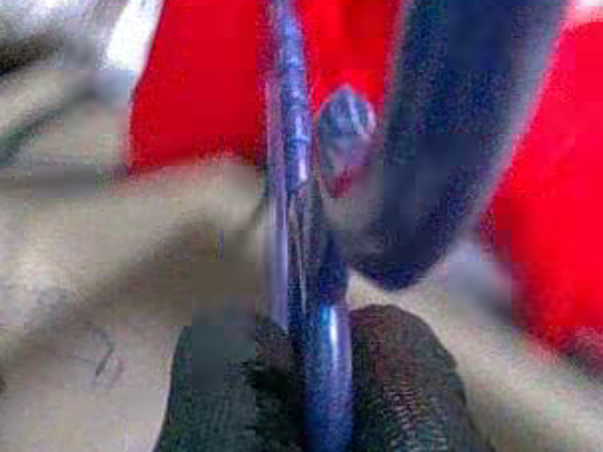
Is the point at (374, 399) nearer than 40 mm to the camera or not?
No.
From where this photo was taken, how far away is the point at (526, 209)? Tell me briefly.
Looks like 304 mm.
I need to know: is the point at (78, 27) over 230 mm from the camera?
Yes.
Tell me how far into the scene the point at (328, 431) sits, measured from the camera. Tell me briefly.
Around 69 mm.
